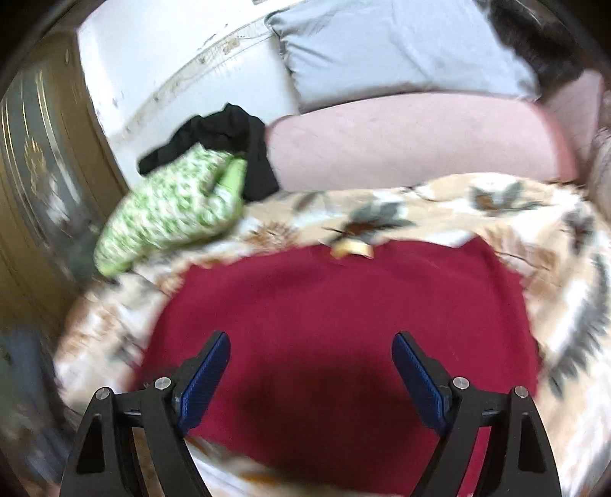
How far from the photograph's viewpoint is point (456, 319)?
17.7cm

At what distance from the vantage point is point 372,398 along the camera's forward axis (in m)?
0.149

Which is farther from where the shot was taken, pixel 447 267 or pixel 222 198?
pixel 222 198

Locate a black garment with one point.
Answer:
[225,141]

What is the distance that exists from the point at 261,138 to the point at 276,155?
0.071m

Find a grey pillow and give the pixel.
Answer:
[382, 50]

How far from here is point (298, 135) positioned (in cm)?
42.9

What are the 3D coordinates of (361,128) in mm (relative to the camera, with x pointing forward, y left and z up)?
(375, -102, 266)

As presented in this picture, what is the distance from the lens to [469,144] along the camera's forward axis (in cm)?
30.0

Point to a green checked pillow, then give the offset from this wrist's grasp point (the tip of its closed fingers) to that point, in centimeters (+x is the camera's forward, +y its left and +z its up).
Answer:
[172, 210], offset (27.9, 27.2, 15.6)

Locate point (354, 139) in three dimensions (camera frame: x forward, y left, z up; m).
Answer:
(0.382, -0.088, 0.242)

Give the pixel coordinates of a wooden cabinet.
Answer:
[34,172]

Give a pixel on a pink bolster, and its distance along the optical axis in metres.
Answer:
(420, 141), 0.336 metres

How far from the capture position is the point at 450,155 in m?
0.320

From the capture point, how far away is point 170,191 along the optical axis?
1.343 ft

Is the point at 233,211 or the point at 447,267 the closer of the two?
the point at 447,267

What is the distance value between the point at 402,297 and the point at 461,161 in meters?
0.296

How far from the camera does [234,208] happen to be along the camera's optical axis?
1.470ft

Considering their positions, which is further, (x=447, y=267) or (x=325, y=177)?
(x=325, y=177)

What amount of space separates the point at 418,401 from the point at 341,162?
412 mm

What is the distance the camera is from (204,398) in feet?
0.243

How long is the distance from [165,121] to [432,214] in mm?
1018
